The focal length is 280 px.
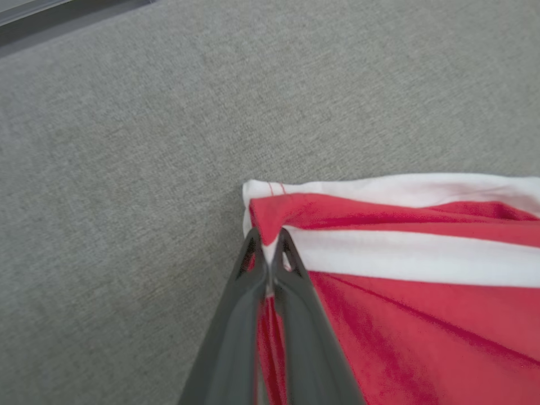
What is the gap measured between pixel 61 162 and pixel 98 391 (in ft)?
0.28

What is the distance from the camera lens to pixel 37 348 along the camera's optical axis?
9.7cm

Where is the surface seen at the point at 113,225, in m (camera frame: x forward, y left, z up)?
(0.108, 0.061, -0.009)

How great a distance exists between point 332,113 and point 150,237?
0.334ft

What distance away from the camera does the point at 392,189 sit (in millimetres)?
139

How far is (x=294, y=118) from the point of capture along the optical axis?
133mm

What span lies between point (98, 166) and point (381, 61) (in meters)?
0.15

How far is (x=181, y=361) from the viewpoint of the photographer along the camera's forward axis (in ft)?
0.35

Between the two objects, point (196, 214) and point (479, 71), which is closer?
point (196, 214)

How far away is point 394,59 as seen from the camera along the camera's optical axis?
154 mm

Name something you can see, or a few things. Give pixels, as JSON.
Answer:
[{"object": "cloth", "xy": [450, 326]}]

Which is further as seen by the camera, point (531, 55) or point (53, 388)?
point (531, 55)

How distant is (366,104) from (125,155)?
0.12 meters

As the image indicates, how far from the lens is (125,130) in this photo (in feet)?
0.38

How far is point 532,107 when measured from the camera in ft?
0.59

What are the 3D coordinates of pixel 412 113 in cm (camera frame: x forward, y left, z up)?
(15.0, -7.9, 4.9)

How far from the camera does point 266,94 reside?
13.2 cm

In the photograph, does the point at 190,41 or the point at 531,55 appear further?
the point at 531,55
